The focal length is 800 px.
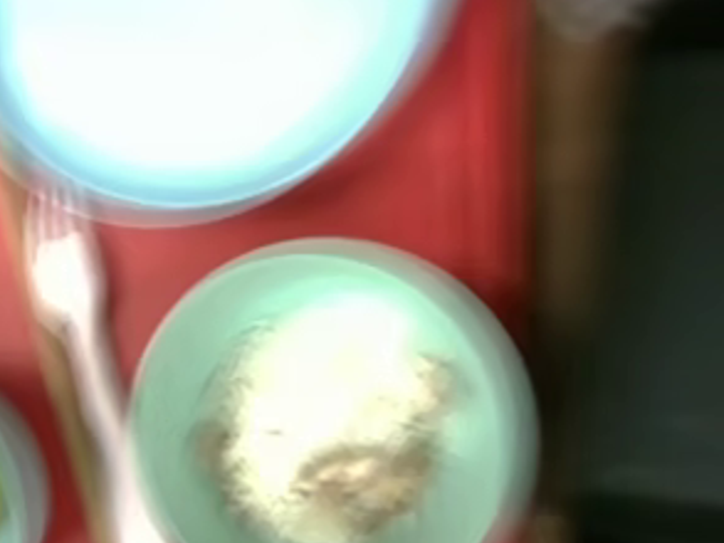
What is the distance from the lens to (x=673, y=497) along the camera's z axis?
0.941ft

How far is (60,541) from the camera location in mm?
300

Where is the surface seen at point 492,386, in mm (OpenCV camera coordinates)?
(39, 36, 259)

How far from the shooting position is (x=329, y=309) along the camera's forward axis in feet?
0.884

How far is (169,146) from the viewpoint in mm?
293

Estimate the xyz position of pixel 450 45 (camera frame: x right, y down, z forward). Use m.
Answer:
(0.029, -0.077, 0.292)

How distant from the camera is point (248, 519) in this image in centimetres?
27.2

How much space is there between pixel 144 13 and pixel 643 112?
177 mm

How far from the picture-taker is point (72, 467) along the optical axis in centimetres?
29.9

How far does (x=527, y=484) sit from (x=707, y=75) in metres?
0.147

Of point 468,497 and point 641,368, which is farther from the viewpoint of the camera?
point 641,368

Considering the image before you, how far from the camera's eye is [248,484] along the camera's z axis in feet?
0.898

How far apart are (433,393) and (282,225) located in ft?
0.265

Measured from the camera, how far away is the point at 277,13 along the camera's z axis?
291mm

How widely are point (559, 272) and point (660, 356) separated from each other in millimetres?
43

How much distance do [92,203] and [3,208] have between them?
3.8 cm

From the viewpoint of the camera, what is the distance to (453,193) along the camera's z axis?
0.292 meters

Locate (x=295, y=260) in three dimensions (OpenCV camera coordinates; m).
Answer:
(-0.021, -0.003, 0.247)

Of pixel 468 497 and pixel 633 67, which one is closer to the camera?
pixel 468 497

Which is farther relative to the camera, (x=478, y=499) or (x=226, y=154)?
(x=226, y=154)

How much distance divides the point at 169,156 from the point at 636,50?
0.530 feet
